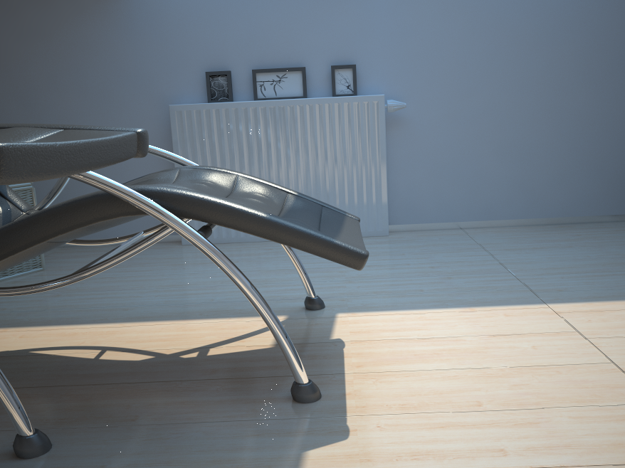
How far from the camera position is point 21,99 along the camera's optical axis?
12.1 feet

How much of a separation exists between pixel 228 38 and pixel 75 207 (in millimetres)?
2274

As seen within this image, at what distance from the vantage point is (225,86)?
3.58 metres

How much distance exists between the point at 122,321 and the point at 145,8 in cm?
203

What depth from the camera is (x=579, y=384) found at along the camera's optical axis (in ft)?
5.17

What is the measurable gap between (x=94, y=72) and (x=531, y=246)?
2589 millimetres

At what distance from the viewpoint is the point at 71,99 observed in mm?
3669

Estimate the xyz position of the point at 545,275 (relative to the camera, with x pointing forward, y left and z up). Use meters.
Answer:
(2.60, -0.97, -0.17)

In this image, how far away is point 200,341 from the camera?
6.73ft

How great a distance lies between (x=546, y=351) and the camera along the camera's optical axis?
5.92 ft

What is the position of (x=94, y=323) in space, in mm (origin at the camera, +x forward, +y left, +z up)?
(2301, 787, -325)

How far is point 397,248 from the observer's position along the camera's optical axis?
10.8ft

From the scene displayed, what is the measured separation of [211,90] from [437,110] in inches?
50.8

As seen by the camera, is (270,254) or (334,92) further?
(334,92)

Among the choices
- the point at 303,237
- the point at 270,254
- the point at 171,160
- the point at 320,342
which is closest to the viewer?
the point at 303,237

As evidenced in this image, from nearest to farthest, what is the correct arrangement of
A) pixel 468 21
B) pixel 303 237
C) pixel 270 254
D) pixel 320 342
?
pixel 303 237 → pixel 320 342 → pixel 270 254 → pixel 468 21

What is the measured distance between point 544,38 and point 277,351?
8.47ft

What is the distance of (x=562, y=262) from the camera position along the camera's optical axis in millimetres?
2814

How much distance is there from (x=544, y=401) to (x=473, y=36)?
2.56m

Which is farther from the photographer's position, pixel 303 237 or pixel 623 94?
pixel 623 94

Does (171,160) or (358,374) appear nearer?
(358,374)

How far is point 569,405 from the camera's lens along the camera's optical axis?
1.47 m

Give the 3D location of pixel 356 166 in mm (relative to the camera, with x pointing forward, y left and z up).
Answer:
(3561, -248, 384)
